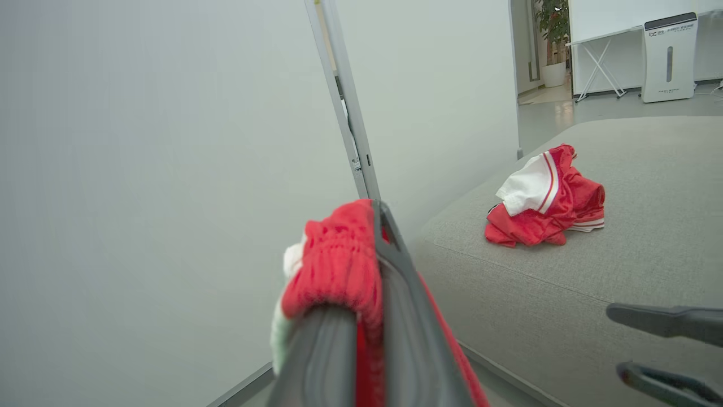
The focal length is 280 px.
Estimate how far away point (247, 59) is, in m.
0.626
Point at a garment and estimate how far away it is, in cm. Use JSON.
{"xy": [553, 199], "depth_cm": 45.5}
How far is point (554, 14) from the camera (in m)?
3.681
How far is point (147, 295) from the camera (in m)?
0.560
